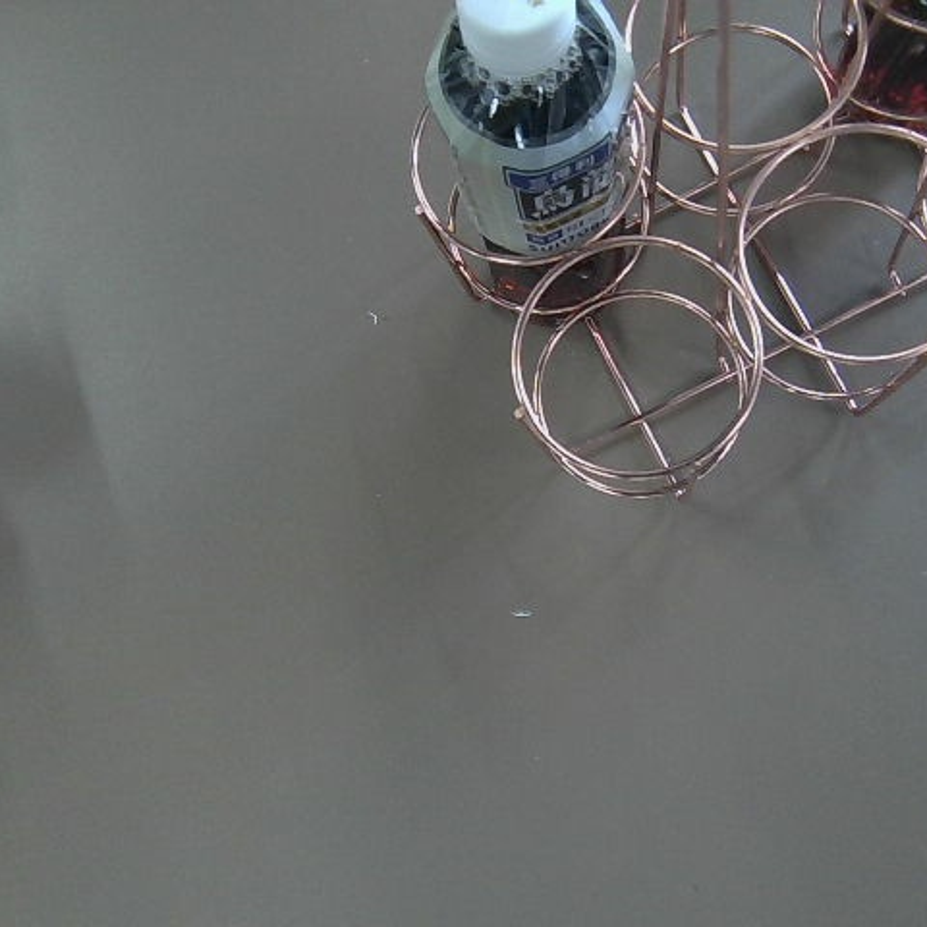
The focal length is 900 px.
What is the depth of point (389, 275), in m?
0.448
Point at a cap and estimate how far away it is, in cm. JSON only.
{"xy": [512, 37], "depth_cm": 22.4}
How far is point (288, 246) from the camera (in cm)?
45.7
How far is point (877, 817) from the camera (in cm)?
38.7
